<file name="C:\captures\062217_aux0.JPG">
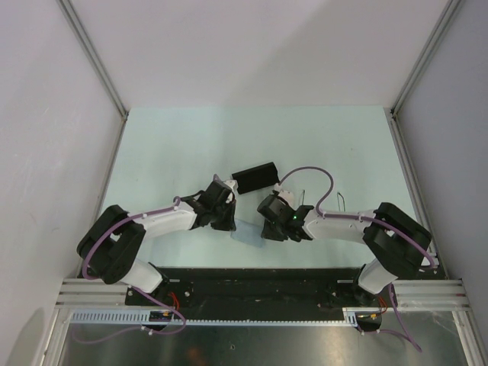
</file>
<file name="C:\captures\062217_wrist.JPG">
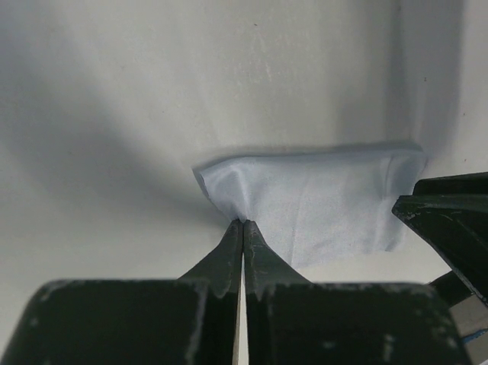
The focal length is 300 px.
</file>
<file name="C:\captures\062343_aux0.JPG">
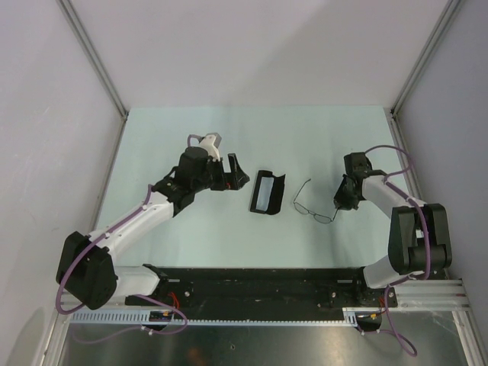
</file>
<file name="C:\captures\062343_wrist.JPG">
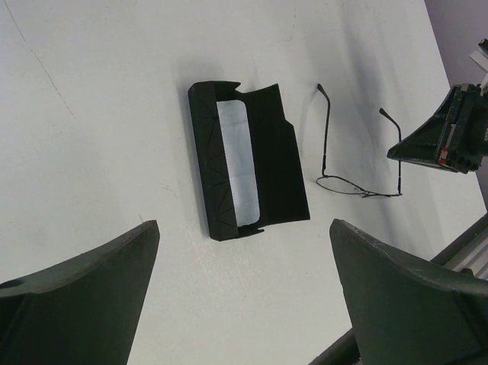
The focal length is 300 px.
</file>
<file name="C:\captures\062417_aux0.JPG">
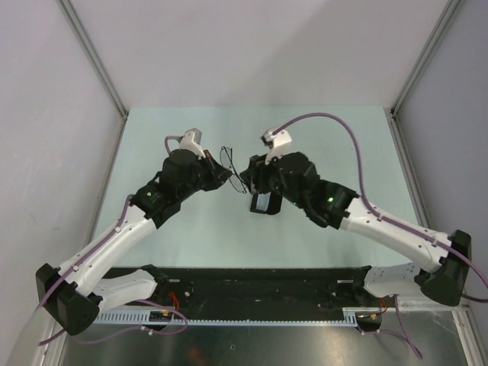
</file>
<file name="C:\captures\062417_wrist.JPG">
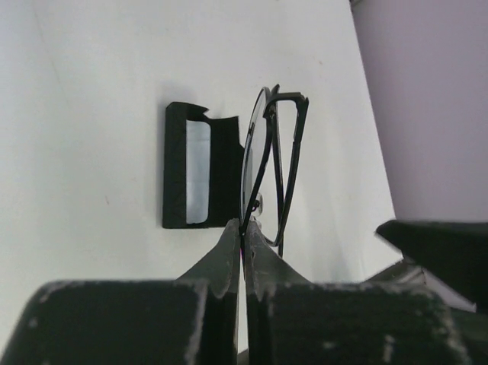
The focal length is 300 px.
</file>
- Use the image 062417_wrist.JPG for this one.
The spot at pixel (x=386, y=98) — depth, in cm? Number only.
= 76.0
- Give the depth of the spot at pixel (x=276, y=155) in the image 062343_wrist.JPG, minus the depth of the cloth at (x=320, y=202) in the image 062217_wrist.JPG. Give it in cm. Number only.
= 16.5
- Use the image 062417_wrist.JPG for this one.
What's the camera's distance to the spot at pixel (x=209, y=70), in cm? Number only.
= 44.9
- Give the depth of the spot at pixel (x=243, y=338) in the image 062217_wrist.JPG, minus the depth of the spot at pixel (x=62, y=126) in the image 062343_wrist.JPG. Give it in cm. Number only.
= -18.2
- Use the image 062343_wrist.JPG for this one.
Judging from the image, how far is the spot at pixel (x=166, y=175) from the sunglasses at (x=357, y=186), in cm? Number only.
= 27.2
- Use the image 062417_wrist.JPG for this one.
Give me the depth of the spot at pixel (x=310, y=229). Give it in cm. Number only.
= 53.0
